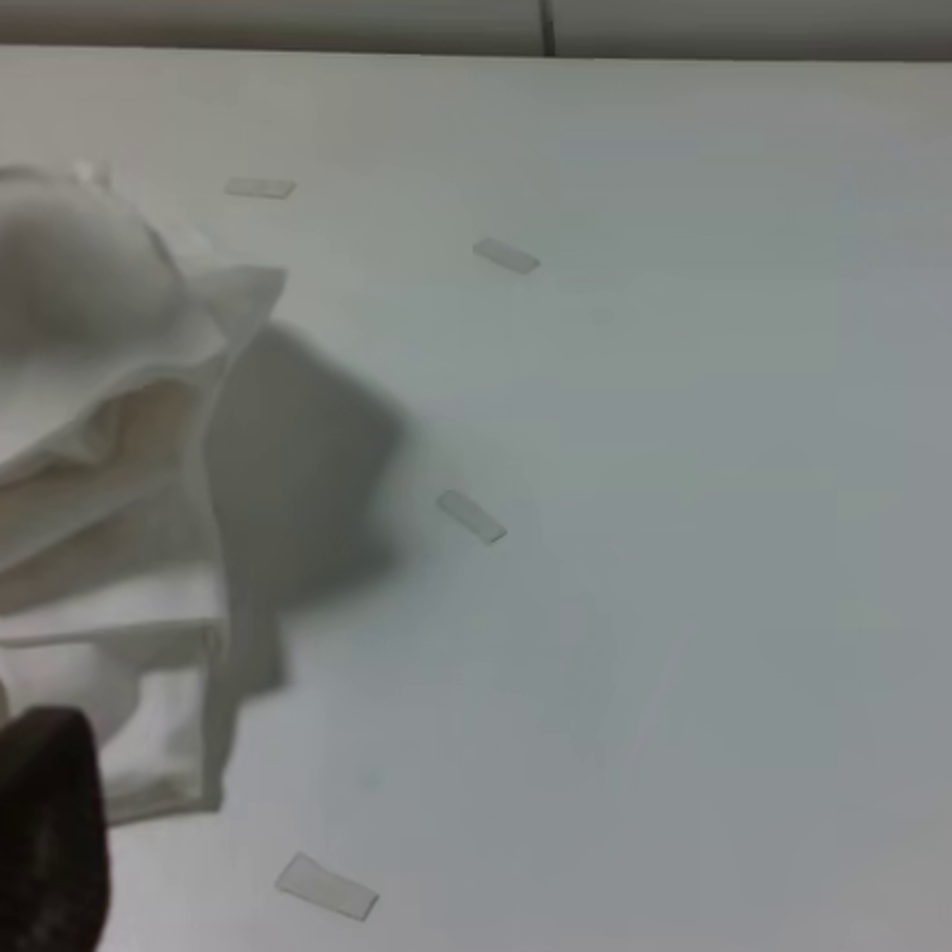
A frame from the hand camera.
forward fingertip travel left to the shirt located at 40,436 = 213mm
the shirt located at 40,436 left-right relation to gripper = left
